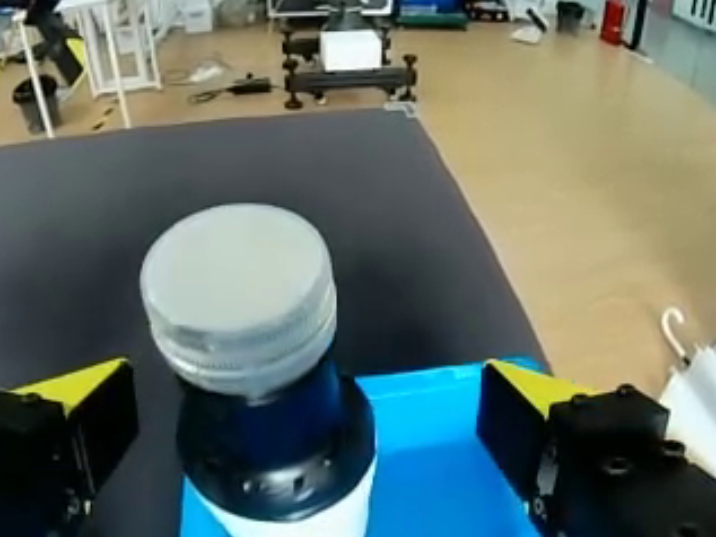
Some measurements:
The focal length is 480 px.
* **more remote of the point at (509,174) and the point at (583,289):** the point at (509,174)
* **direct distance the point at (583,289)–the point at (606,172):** 2.6 ft
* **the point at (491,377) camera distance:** 0.4 ft
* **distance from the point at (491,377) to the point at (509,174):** 6.4 ft
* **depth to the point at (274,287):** 0.3 ft
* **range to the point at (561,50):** 10.2 ft
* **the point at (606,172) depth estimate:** 6.3 ft
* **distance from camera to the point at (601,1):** 11.6 ft
